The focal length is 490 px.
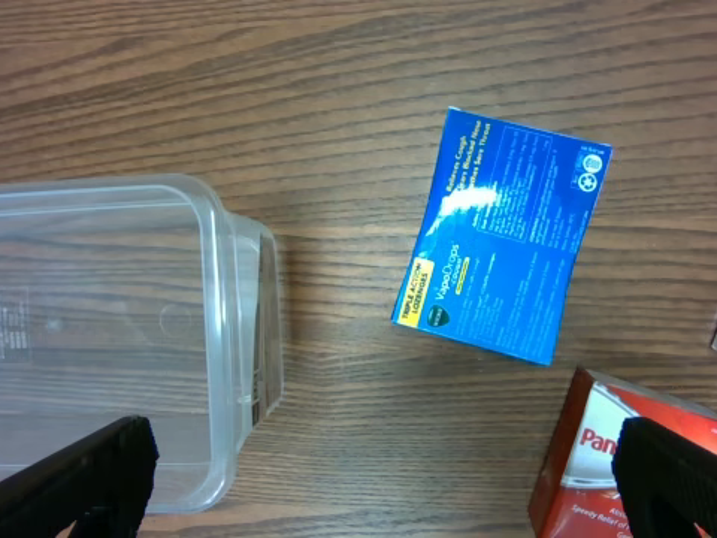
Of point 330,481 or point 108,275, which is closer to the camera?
point 330,481

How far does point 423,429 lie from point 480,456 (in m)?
0.034

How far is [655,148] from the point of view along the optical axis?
0.250m

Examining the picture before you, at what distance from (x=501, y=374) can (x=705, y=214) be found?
13.7 cm

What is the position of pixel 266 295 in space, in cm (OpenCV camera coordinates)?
(-4.8, 1.4, 25.7)

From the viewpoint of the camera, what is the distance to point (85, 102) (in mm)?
308

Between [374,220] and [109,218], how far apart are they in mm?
166

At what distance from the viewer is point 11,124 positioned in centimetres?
31.8

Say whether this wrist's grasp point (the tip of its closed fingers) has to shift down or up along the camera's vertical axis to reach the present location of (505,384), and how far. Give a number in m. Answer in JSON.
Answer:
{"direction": "down", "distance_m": 0.030}

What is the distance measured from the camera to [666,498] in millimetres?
76

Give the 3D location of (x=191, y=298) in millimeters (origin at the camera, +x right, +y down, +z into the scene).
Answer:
(-100, 17, 297)

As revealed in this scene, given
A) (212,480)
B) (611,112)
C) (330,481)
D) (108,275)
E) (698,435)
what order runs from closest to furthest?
(212,480) < (698,435) < (611,112) < (330,481) < (108,275)

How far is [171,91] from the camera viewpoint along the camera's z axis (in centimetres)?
29.8

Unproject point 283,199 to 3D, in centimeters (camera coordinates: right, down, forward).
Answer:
(-4.4, -4.1, 28.6)

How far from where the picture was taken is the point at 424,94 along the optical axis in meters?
0.271

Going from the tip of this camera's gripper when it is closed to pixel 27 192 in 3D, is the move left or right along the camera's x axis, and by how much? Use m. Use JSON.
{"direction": "left", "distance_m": 0.137}

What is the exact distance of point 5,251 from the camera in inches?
12.53

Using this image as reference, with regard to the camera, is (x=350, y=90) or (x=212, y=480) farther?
(x=350, y=90)

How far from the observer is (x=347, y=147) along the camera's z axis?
279 millimetres

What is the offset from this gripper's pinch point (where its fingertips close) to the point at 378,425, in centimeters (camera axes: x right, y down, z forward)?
(0.8, 5.5, 18.3)

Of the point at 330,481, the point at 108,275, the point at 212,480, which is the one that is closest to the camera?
the point at 212,480

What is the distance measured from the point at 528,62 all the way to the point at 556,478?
220 mm

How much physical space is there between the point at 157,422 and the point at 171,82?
20.8cm

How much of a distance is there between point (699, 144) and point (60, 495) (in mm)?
300

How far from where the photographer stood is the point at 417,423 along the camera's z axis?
0.274 m

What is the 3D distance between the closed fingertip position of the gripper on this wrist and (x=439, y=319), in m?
0.152

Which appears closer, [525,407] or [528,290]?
[528,290]
